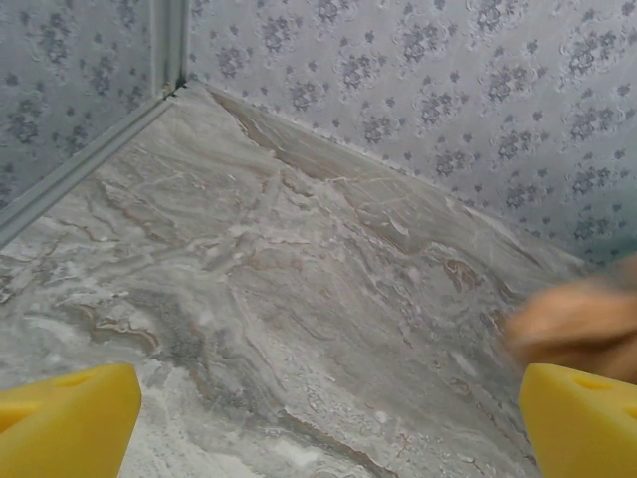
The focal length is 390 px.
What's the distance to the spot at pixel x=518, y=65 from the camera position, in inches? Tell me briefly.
Depth: 17.8in.

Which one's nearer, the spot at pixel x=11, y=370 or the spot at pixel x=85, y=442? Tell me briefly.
the spot at pixel x=85, y=442

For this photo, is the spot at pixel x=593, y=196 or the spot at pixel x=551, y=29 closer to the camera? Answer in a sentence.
The spot at pixel x=551, y=29 sits closer.

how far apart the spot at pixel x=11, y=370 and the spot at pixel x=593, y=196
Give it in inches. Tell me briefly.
Approximately 26.3in.

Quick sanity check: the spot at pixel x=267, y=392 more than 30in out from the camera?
no

